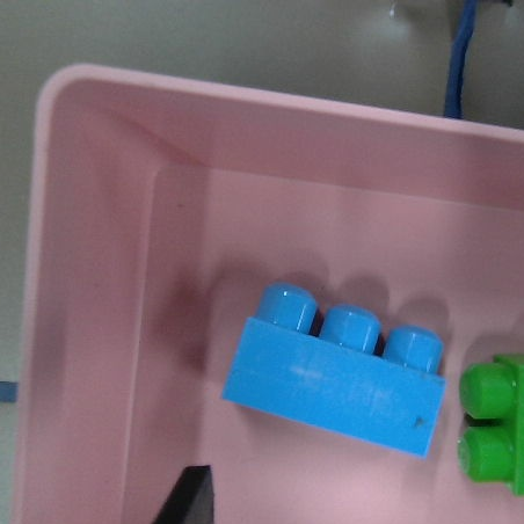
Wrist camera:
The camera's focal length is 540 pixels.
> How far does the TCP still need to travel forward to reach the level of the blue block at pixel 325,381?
Roughly 7.9cm ahead of the tips.
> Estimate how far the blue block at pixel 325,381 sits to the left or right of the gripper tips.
Estimate: 1.8cm to the left.
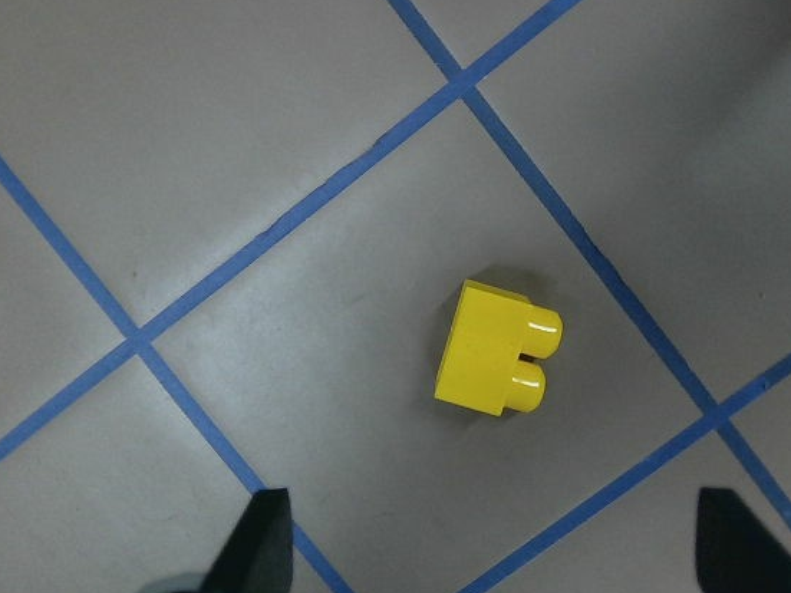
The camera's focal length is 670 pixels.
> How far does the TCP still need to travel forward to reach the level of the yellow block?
Roughly 19.1cm ahead of the tips.
